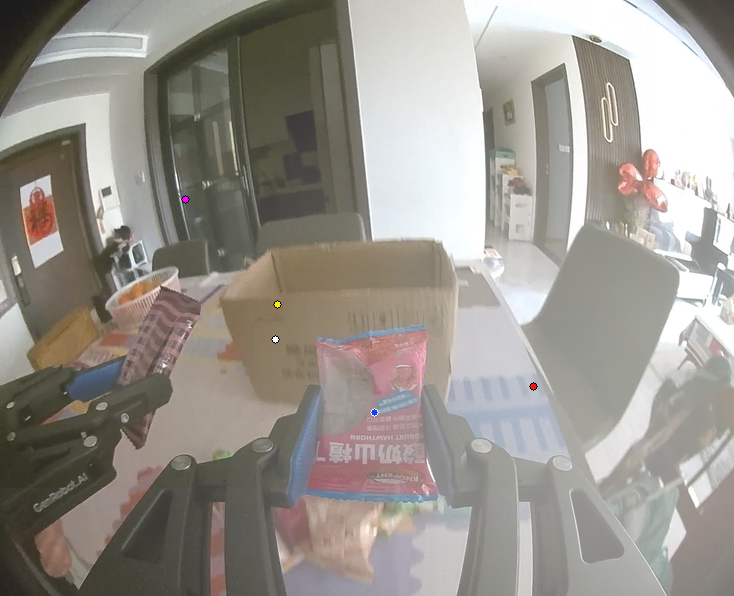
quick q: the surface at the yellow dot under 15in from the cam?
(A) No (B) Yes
(B)

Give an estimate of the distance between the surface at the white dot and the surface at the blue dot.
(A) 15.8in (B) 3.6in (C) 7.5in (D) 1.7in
(C)

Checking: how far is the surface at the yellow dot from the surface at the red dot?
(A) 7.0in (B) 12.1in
(B)

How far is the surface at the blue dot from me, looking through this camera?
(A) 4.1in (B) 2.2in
(A)

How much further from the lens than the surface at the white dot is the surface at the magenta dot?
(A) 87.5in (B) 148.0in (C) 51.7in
(C)

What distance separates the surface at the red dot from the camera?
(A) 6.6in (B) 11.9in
(B)

